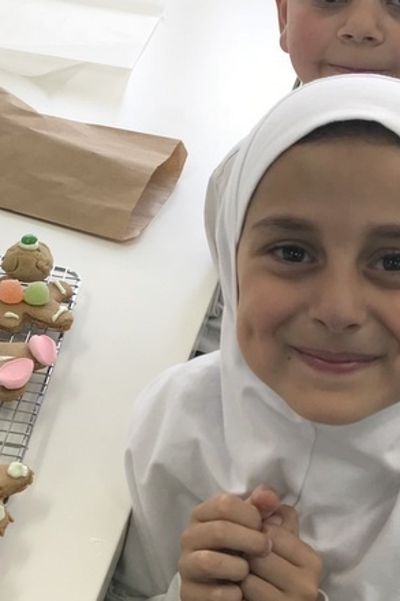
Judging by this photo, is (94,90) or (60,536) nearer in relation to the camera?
(60,536)

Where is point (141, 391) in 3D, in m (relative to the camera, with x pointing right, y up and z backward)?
(-0.05, -0.08, -0.84)

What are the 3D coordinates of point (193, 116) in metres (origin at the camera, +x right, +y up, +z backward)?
(-0.01, 0.27, -1.35)

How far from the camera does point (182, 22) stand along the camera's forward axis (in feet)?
5.37

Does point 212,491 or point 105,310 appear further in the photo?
point 105,310

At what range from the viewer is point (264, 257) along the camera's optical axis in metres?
0.66

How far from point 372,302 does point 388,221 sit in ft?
0.18

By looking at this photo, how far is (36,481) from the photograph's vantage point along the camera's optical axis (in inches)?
28.6

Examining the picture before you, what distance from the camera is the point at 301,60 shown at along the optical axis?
1.06 m

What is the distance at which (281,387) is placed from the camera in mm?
664

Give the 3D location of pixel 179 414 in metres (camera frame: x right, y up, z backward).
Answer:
(-0.02, -0.09, -0.74)

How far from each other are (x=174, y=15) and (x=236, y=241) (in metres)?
1.06

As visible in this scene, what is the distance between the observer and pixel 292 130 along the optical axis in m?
0.65

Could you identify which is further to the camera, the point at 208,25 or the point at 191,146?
the point at 208,25

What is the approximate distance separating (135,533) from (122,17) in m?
1.08

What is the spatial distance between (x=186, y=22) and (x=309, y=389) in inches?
44.8

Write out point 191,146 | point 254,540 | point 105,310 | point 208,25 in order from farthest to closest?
point 208,25 → point 191,146 → point 105,310 → point 254,540

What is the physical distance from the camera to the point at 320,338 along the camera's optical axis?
638 mm

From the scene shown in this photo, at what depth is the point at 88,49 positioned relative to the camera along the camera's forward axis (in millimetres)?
1447

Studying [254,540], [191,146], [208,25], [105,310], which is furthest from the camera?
[208,25]

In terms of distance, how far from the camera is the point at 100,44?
1469 mm

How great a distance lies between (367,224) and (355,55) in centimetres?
44

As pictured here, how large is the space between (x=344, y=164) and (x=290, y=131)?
0.05 metres
